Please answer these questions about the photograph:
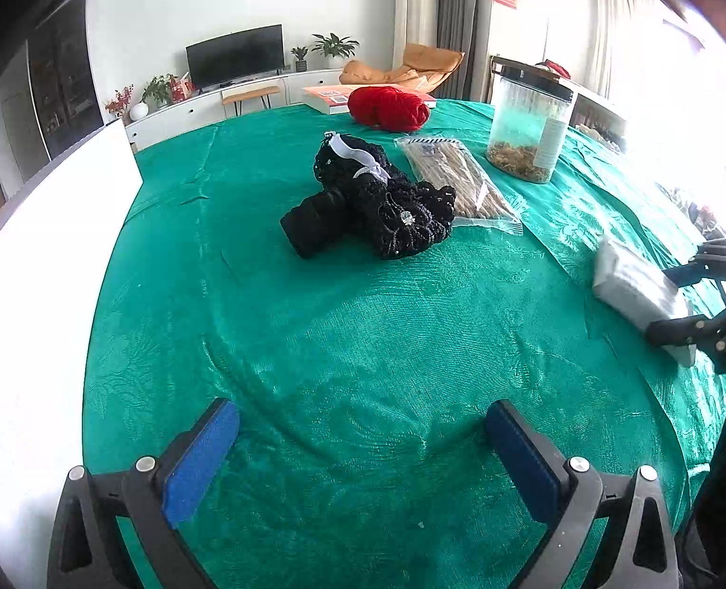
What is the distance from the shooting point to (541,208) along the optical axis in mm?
222

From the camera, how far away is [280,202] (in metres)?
0.21

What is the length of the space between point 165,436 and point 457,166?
268mm

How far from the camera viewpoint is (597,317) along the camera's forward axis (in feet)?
0.46

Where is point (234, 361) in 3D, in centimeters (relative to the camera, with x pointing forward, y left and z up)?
(12.2, 5.9, -3.0)

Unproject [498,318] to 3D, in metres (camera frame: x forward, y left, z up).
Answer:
(0.140, -0.070, -0.011)

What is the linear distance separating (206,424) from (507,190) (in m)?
0.28

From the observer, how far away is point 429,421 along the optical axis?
0.346ft

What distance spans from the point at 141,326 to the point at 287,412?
0.354ft

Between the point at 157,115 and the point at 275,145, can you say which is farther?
the point at 157,115

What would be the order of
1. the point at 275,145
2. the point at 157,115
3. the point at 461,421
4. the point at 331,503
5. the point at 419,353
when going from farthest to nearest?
the point at 157,115, the point at 275,145, the point at 419,353, the point at 461,421, the point at 331,503

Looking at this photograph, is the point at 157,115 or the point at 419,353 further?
the point at 157,115

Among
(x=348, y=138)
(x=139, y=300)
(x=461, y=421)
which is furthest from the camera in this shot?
(x=348, y=138)

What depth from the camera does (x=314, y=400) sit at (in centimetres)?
11.1

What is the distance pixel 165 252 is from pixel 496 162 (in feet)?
1.07

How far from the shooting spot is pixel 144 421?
10.0cm

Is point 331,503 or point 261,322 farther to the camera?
point 261,322

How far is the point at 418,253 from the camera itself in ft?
0.54

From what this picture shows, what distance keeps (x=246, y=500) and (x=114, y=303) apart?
0.523 ft

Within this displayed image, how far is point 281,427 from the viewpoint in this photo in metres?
0.10

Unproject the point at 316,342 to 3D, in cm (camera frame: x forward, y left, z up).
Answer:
(13.0, 2.1, -2.1)

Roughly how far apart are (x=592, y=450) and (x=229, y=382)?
0.17 metres

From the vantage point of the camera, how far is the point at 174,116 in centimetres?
182.6
